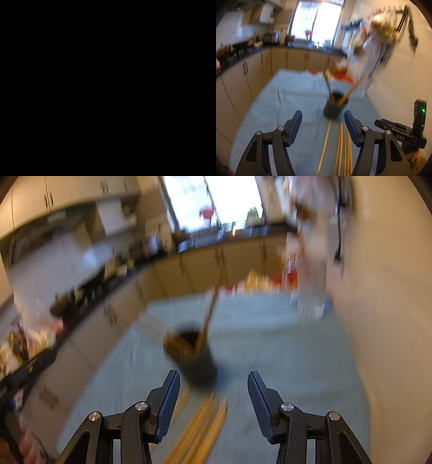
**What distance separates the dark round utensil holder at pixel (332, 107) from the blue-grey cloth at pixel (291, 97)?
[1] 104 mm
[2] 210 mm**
2

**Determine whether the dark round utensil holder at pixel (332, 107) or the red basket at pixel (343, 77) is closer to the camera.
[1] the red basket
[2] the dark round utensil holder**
2

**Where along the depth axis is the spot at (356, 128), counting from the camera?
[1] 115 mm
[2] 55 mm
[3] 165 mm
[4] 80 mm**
4

